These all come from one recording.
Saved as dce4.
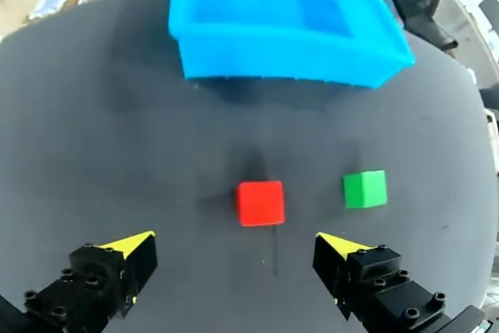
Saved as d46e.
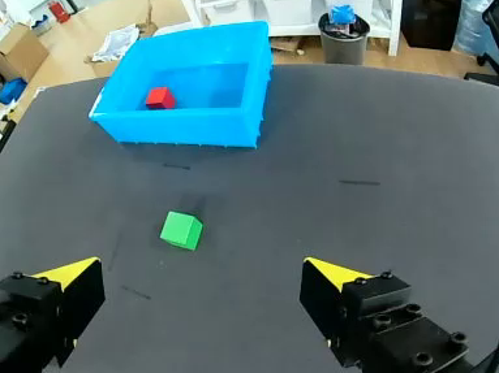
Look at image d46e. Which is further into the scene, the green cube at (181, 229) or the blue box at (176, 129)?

blue box

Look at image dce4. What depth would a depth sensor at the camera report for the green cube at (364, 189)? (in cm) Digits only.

15.8

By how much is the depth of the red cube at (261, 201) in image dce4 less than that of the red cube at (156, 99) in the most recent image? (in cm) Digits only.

22.8

